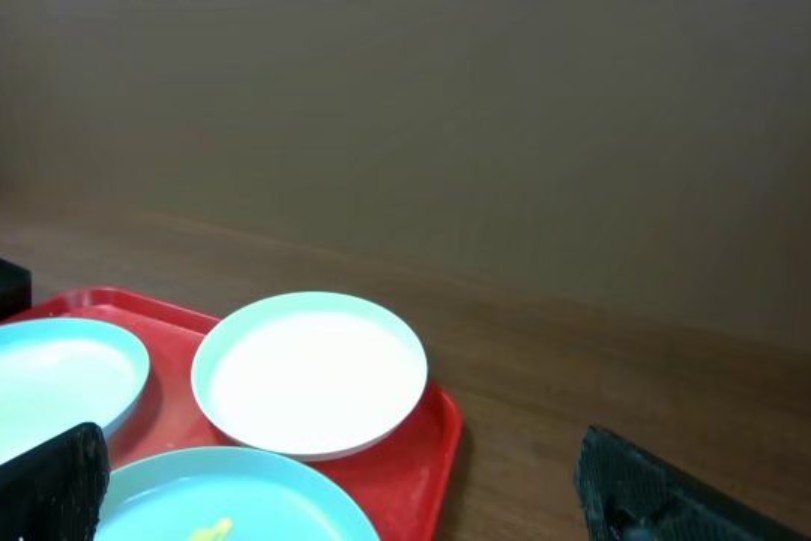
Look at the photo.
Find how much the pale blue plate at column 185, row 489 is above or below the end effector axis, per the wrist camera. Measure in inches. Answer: down: 7.0 in
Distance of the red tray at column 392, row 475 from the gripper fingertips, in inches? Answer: ~9.9 in
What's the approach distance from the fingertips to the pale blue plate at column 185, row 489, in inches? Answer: ~5.6 in
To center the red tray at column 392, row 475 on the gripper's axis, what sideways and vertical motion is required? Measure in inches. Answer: right: 1.3 in / down: 7.4 in
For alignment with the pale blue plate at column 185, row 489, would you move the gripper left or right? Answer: left
